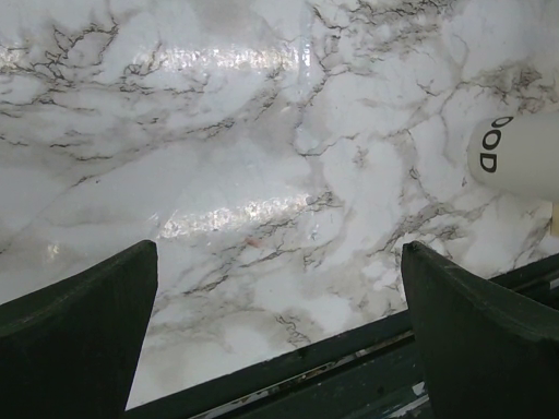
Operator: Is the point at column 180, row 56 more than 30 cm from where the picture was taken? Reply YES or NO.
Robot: NO
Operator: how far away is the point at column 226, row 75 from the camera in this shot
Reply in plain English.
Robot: Estimated at 26.1 cm.
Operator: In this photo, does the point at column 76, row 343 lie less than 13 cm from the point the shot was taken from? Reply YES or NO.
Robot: YES
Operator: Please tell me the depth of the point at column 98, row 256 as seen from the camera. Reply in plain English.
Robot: 24.4 cm, roughly.
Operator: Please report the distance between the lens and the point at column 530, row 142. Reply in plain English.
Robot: I'd estimate 33.3 cm.
